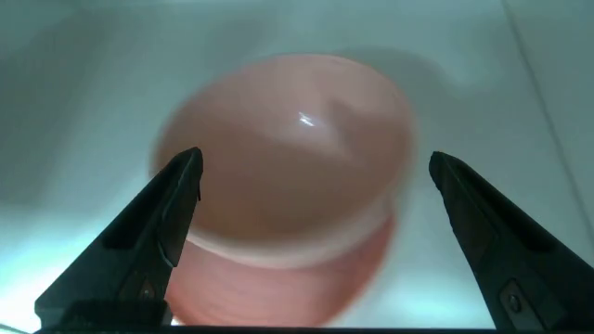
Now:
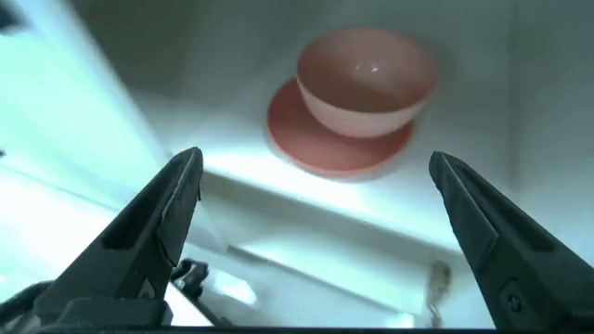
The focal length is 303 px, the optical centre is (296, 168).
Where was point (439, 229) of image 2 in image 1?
out of view
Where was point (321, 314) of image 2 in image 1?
out of view
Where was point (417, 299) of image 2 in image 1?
out of view
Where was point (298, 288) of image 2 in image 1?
out of view
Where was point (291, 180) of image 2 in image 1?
out of view
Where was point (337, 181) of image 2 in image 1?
out of view
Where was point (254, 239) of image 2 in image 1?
out of view
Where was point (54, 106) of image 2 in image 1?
out of view
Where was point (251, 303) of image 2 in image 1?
out of view
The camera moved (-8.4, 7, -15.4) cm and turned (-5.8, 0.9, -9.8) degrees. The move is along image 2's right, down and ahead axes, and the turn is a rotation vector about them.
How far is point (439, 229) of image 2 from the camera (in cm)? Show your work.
Match in image 1: out of view, so can't triangulate
Depth ≈ 28.0 cm
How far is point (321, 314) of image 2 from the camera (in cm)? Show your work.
Match in image 1: out of view, so can't triangulate
Depth ≈ 61.7 cm
